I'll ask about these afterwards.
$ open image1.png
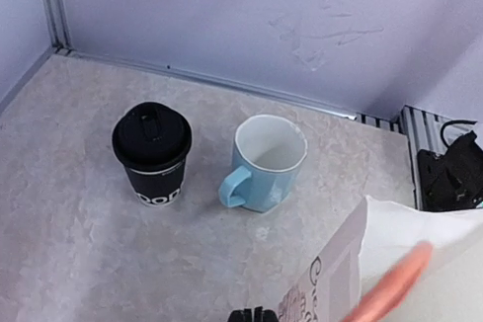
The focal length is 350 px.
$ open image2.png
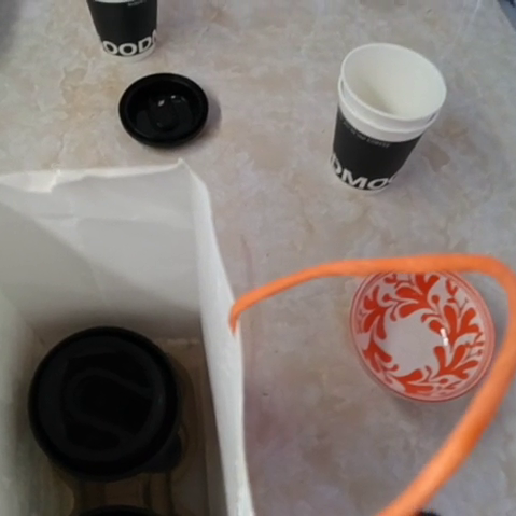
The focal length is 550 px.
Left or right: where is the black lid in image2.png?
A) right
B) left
B
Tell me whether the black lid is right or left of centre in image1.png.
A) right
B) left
B
